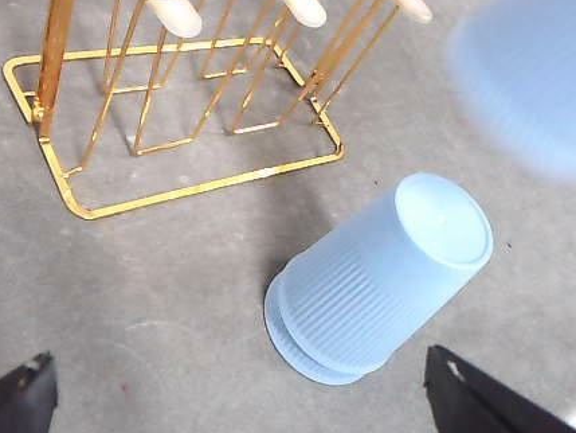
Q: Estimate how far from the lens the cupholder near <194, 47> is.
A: approx. 19.2 in
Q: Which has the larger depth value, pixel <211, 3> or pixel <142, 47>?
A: pixel <211, 3>
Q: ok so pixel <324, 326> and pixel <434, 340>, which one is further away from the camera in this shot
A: pixel <434, 340>
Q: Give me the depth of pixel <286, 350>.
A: approx. 14.6 in
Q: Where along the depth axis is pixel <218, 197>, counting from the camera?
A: approx. 16.5 in
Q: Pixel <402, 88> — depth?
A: approx. 23.1 in
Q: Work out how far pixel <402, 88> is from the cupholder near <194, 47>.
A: approx. 8.2 in
